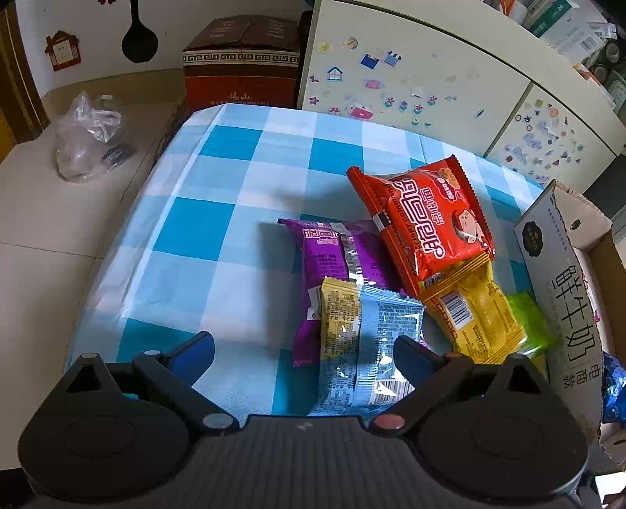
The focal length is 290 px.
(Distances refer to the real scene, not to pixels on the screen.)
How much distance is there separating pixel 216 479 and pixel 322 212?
21.6cm

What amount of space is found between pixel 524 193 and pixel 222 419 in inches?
17.47

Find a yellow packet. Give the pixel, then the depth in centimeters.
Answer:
(473, 313), 17.7 centimeters

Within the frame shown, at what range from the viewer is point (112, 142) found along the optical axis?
54.3 centimetres

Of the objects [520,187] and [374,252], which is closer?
[374,252]

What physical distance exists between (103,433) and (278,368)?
13.3cm

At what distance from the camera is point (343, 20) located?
0.210 meters

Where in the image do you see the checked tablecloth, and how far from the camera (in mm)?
[219,219], 221 mm

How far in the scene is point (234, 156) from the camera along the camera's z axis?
25.8 cm

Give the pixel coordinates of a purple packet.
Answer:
[333,259]

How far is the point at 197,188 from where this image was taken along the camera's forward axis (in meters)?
0.234

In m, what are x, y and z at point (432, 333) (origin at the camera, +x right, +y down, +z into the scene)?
(0.093, 0.047, 0.193)

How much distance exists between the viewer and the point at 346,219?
0.778ft

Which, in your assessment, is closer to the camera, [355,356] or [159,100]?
[355,356]

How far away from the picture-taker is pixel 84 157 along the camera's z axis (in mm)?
510

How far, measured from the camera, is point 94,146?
19.49 inches

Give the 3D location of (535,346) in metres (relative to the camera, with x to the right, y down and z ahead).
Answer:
(0.191, 0.064, 0.178)

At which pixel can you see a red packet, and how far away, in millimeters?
[427,219], 179 millimeters

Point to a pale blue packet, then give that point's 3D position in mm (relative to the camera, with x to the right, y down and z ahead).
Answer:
(372, 345), at (38, 43, 156)

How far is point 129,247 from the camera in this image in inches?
7.84

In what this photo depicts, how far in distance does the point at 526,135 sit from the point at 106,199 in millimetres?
801
